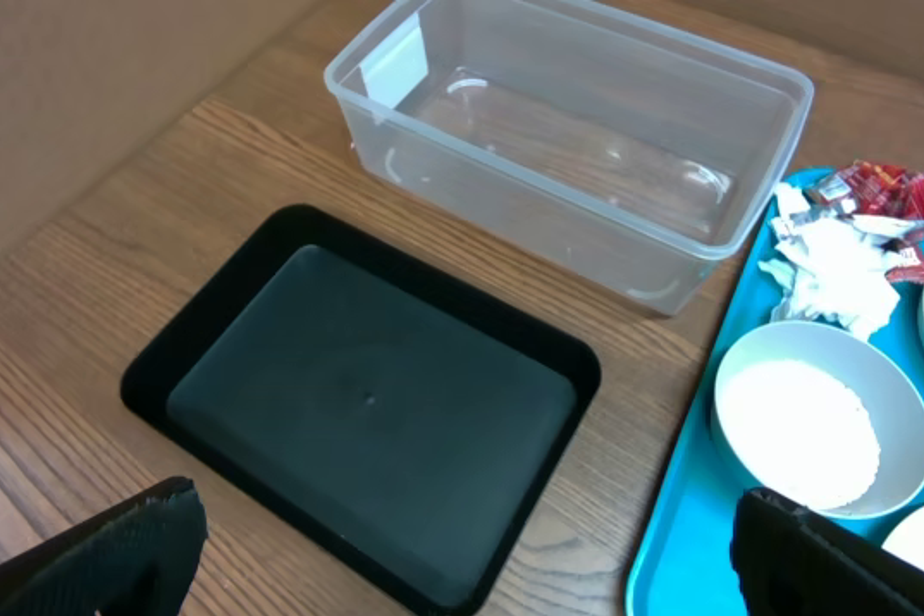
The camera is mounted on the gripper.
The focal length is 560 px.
**Question:** Give me the depth of the smooth teal tray at (683,585).
**Answer:** 32.5 centimetres

**Question:** Find the true width of the black tray at (377,396).
**Answer:** 27.2 centimetres

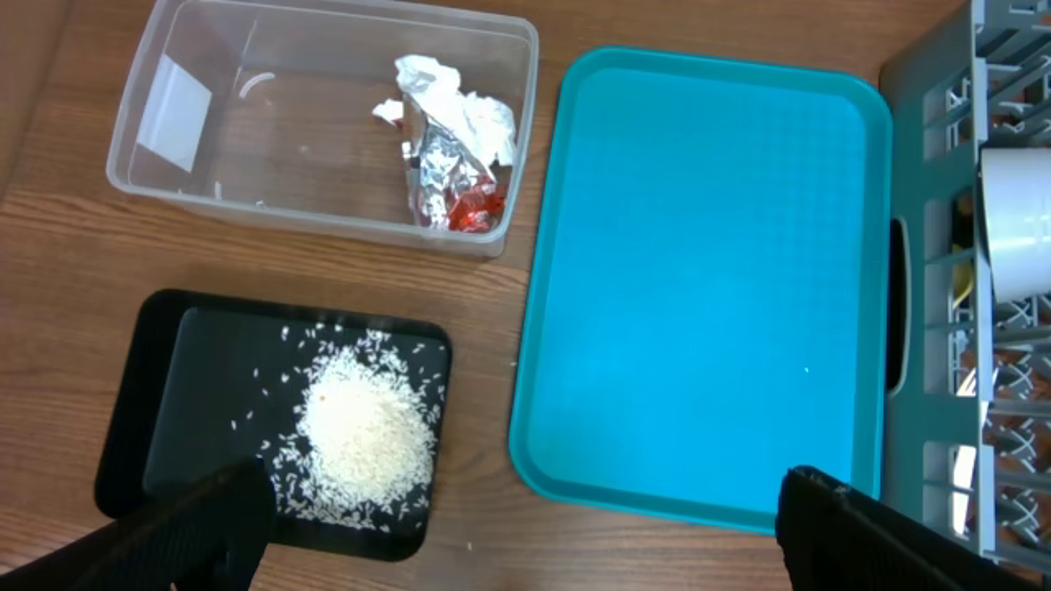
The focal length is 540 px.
**Question:** Give me the depth of the black tray at (206,337).
**Answer:** 47.8 centimetres

**Question:** Find the true width of the teal tray at (698,384).
**Answer:** 30.4 centimetres

